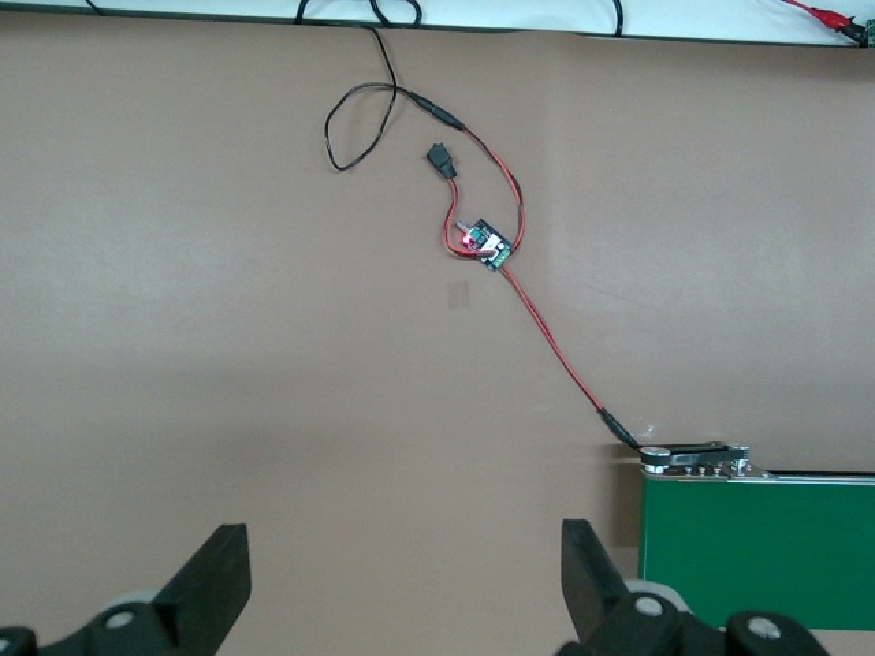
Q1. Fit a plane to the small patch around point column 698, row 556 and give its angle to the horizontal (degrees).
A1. 2

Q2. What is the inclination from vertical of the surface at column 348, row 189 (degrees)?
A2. 90

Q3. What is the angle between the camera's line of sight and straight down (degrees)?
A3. 2

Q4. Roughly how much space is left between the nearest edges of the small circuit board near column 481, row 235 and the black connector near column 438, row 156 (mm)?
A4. 52

